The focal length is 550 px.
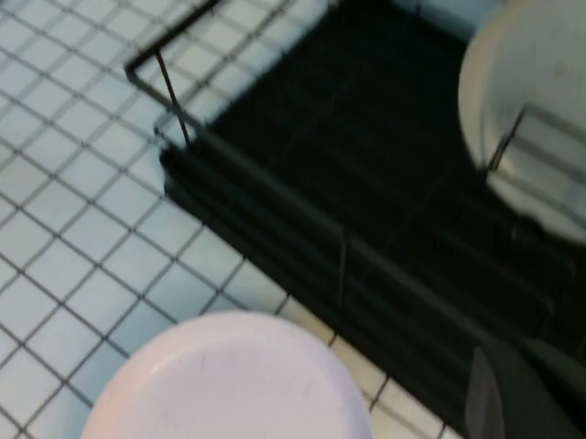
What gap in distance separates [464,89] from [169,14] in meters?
0.36

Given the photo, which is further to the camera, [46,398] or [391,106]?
[391,106]

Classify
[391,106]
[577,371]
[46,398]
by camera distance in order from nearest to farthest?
1. [577,371]
2. [46,398]
3. [391,106]

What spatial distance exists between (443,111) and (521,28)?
14.6cm

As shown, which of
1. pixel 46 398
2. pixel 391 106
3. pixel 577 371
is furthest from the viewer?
pixel 391 106

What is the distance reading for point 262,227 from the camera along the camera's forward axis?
48.7 cm

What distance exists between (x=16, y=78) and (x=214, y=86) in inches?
8.52

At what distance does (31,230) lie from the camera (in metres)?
0.50

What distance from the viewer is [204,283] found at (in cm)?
47.0

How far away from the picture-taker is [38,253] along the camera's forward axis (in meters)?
0.49

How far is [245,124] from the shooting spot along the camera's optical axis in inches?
21.71

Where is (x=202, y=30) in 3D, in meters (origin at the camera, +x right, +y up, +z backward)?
(-0.093, 0.220, -0.625)

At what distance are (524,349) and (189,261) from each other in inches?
15.68

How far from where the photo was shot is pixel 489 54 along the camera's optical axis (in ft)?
1.36

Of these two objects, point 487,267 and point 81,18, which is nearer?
point 487,267

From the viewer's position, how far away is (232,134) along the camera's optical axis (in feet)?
1.79

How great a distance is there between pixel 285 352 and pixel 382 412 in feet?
0.28

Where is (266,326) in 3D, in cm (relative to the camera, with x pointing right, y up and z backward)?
(-1.4, -7.5, -41.3)

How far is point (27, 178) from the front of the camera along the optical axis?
53.3cm

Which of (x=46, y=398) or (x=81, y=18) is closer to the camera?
(x=46, y=398)

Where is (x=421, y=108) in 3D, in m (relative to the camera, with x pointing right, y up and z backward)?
(0.133, 0.116, -0.546)

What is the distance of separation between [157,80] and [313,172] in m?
0.20

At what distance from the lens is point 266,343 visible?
1.349ft
